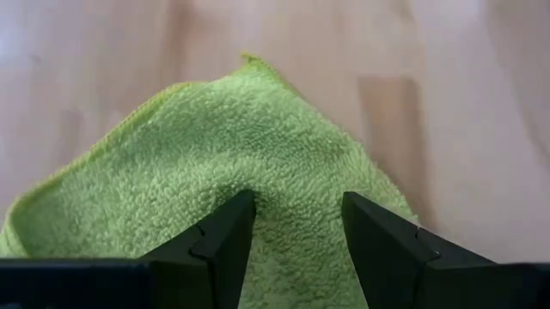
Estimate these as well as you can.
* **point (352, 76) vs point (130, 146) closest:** point (130, 146)
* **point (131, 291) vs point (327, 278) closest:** point (131, 291)
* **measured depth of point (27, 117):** 11.1 centimetres
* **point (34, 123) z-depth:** 11.1 centimetres
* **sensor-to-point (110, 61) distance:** 12.4 centimetres
